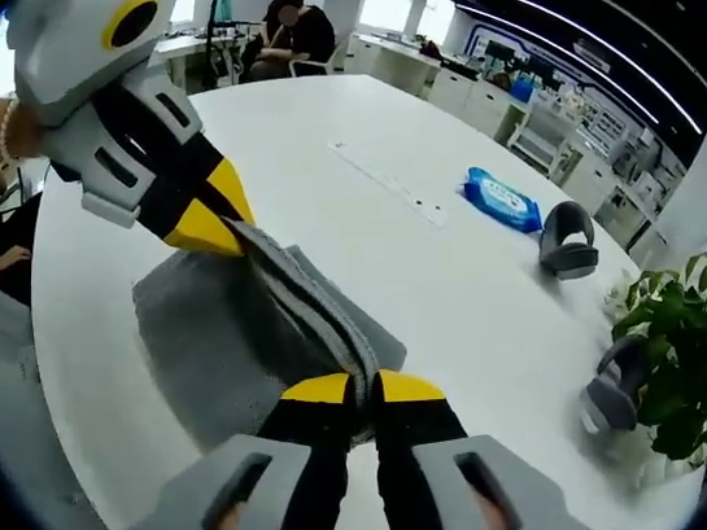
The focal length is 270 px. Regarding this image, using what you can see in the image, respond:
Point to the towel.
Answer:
[218, 331]

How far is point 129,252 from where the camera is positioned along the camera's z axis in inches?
9.92

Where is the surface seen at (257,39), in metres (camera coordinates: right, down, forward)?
(-0.824, -1.893, 1.629)

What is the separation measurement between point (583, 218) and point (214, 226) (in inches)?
22.34

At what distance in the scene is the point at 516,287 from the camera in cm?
35.5

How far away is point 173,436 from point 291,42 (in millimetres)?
2321

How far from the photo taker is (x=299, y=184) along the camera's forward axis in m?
0.390

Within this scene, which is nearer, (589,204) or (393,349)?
(393,349)

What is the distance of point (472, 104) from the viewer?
80.79 inches

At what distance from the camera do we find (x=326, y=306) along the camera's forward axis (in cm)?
12.6

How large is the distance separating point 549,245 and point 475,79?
8.371 ft

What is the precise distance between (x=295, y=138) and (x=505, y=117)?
232.5 centimetres

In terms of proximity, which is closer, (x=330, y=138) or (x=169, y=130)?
(x=169, y=130)

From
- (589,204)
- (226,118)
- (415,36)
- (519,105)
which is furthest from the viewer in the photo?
(415,36)

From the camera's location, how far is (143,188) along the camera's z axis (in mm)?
97

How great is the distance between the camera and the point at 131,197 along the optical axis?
0.300 ft

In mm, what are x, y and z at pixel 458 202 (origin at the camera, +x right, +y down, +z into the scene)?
(187, -109, 454)

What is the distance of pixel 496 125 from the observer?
2004 mm
